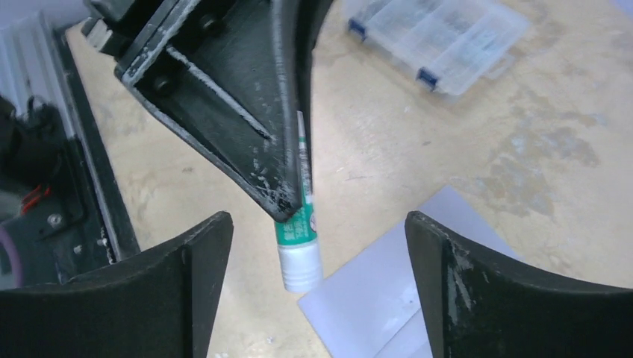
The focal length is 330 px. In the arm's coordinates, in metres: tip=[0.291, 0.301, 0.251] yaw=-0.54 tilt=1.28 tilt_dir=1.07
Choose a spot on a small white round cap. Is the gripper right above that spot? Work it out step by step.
Small white round cap: at (299, 257)
Where the gripper would land: (318, 240)
Gap right in the image ≈ -0.008 m
Gap up in the image ≈ -0.007 m
Image right, in the arm's axes = (cos(yaw), sin(yaw)) = (cos(-0.54), sin(-0.54)) = (0.858, -0.514)
Image up, in the arm's axes = (-sin(yaw), cos(yaw)) = (0.514, 0.858)
Move = gap right × image right + gap up × image up = -0.008 × (0.858, -0.514) + (-0.007) × (0.514, 0.858) = (-0.010, -0.002) m
Target = tip + move = (0.291, 0.301) + (-0.010, -0.002) = (0.281, 0.299) m
Length of the move = √((-0.010)² + (-0.002)²) = 0.010 m
Lined up (within 0.02 m)? 0.010 < 0.02, so yes
